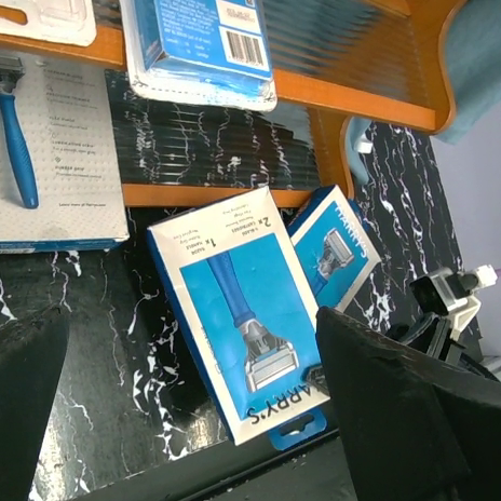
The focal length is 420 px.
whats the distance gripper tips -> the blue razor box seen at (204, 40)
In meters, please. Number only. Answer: 0.17
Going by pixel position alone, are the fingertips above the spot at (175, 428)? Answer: yes
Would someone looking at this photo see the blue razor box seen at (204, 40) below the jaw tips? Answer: no
